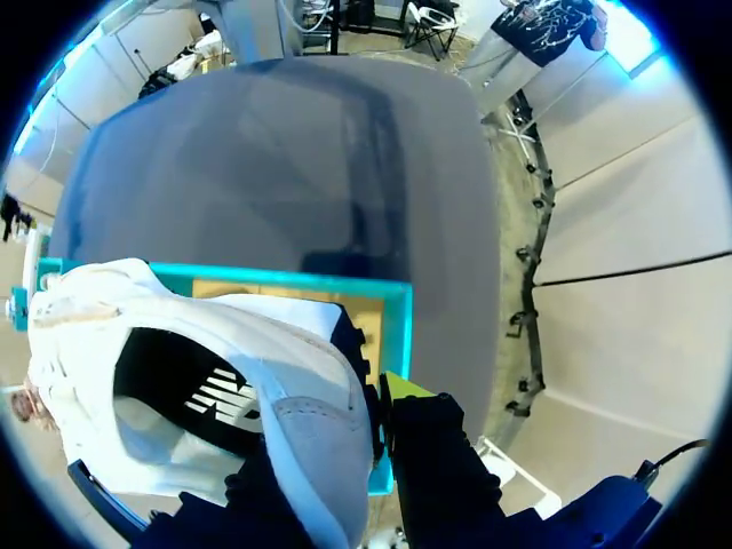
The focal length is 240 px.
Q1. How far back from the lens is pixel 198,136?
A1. 0.403 m

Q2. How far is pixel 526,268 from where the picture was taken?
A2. 1.295 m

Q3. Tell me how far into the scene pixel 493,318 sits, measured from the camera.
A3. 0.426 m

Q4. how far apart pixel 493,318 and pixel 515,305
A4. 1.074 m

